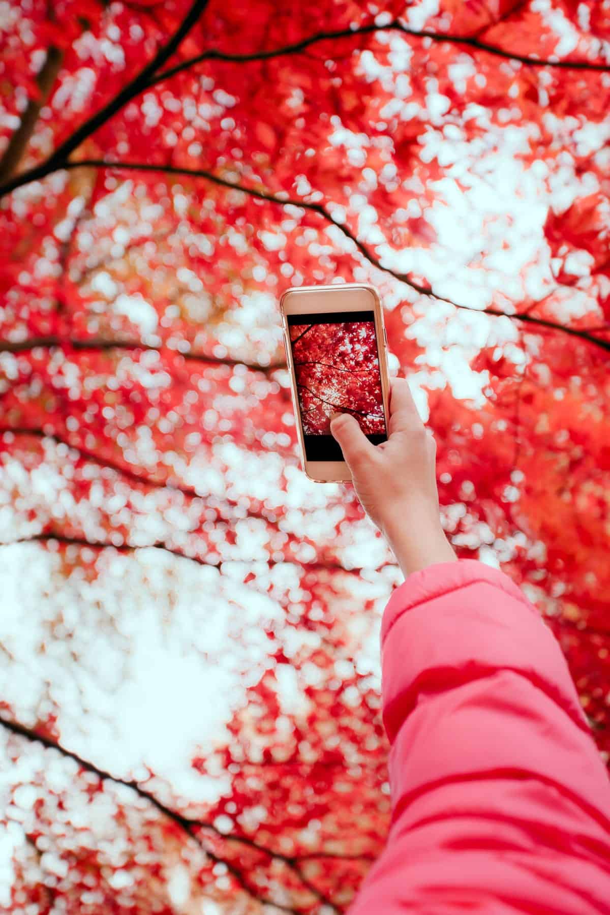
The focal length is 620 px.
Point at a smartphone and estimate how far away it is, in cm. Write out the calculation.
Pixel: (335, 370)
Endpoints: (335, 285), (336, 481)
Size in the image = √((336 − 335)² + (481 − 285)²) = 196 px
Physical size ≈ 13.4 cm
Depth = focal length × physical size / size in the image = 620 × 13.4 / 196 = 42.4 cm
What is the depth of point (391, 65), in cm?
46.3
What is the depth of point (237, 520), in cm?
55.2
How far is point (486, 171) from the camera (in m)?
0.467
